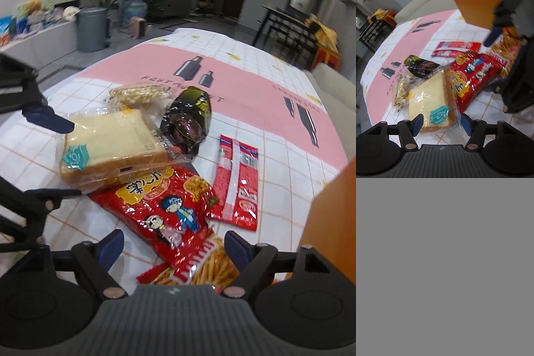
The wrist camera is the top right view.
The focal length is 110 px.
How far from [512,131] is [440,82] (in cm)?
13.6

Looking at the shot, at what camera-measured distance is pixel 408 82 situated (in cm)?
25.5

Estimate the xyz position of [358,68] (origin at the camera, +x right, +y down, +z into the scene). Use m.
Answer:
(-3.507, -0.847, 3.158)

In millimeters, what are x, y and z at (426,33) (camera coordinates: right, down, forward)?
(-77, -231, 392)

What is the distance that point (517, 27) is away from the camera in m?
0.072

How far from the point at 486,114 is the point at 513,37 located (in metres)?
0.148

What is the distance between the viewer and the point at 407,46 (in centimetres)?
42.2

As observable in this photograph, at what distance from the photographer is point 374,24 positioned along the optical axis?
2313 millimetres

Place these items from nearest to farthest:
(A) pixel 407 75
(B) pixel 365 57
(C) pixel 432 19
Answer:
1. (A) pixel 407 75
2. (C) pixel 432 19
3. (B) pixel 365 57

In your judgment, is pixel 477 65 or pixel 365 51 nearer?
pixel 477 65

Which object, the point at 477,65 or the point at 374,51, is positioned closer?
the point at 477,65

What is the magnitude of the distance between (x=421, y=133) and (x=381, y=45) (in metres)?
0.875

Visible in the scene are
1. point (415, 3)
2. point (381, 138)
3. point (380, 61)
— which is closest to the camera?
point (381, 138)

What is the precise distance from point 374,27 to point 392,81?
3.494m

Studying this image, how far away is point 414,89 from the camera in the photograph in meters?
0.233

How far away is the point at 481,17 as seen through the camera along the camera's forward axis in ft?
0.715

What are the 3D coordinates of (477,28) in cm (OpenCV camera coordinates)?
(9.7, -17.6, 26.3)

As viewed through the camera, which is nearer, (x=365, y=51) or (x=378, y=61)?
(x=378, y=61)

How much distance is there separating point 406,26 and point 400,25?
0.657 ft

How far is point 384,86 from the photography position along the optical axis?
0.369 metres

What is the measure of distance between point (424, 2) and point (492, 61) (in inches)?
41.78

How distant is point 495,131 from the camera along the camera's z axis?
8.5 cm

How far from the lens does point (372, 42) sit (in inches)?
130.76
